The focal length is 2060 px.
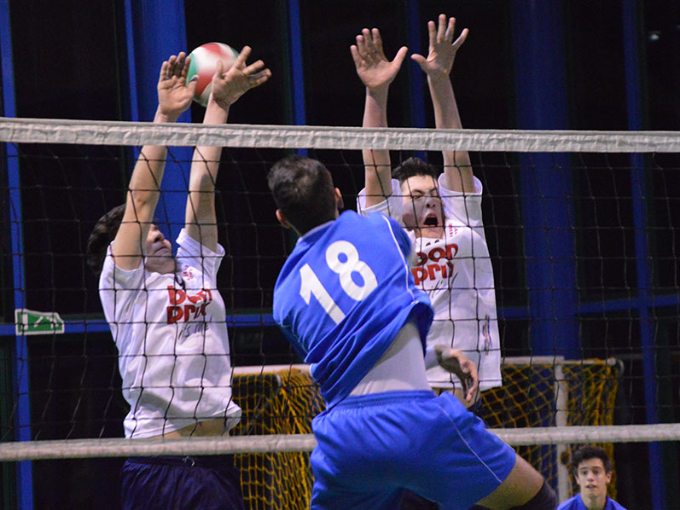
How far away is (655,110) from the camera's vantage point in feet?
48.9

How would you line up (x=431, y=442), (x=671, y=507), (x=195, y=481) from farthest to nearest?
(x=671, y=507), (x=195, y=481), (x=431, y=442)

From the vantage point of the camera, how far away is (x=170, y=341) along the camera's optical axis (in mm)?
8631

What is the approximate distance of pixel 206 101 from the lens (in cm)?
1038

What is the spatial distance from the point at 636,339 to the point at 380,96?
634 centimetres

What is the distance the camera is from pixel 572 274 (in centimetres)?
1599

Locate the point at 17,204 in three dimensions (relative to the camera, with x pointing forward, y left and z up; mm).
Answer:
(14041, 2196, 346)

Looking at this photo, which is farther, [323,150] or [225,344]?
[323,150]

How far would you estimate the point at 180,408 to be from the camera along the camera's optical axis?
8.47 metres

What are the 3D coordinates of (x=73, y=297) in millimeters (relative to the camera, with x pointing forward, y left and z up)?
(14225, 1837, -291)

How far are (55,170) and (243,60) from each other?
5717 mm

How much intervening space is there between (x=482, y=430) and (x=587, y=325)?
9.70 metres

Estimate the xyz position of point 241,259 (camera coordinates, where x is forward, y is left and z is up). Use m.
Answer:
(14.95, 0.71, -0.03)

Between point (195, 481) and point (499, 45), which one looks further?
point (499, 45)

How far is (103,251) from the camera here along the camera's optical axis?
29.7ft

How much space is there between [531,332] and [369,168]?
24.0 ft

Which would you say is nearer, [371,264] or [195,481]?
[371,264]

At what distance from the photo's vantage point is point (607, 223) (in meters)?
15.9

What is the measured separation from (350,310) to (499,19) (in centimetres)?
1068

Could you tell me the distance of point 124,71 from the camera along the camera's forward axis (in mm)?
14489

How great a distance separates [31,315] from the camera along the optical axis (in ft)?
44.2

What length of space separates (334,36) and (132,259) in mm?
7668

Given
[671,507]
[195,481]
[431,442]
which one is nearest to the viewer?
[431,442]
